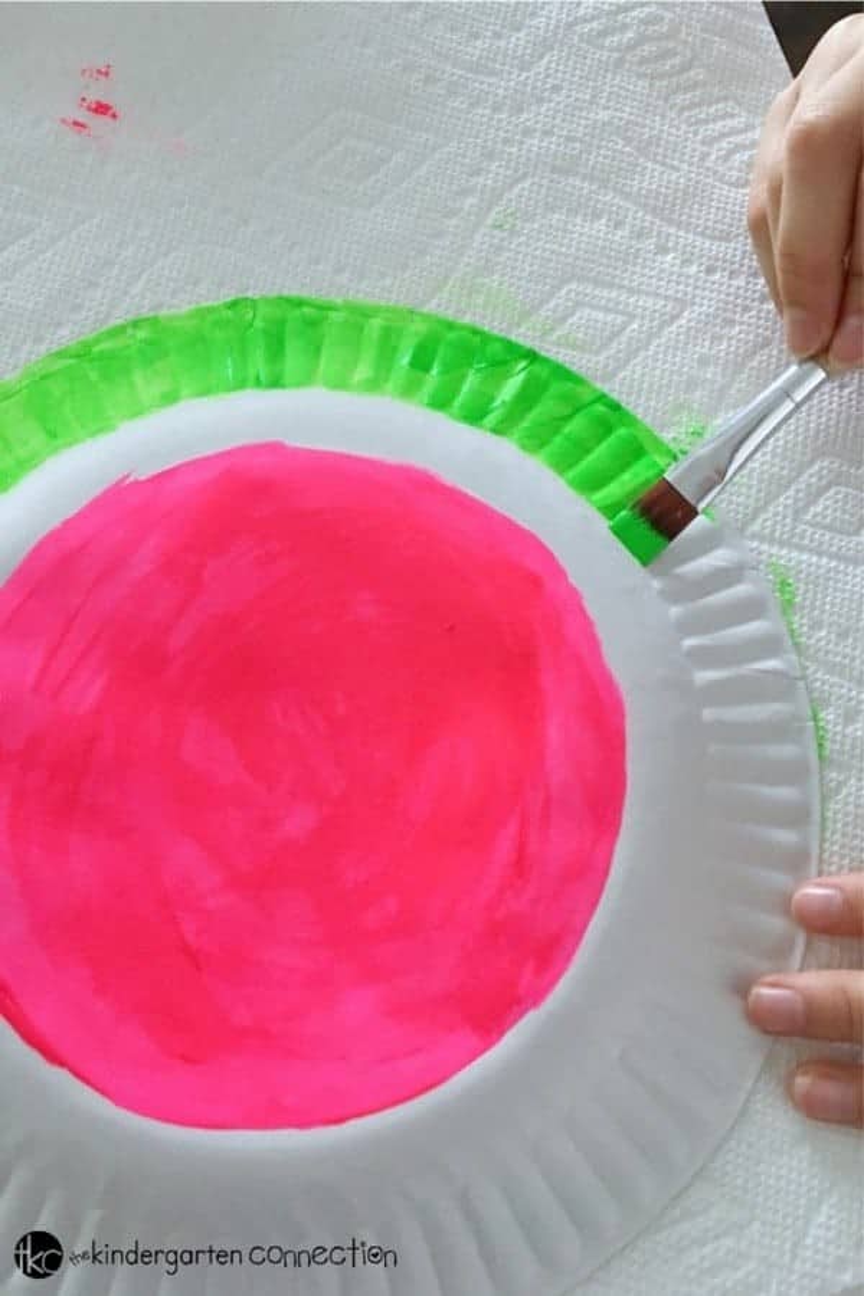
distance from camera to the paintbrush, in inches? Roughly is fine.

18

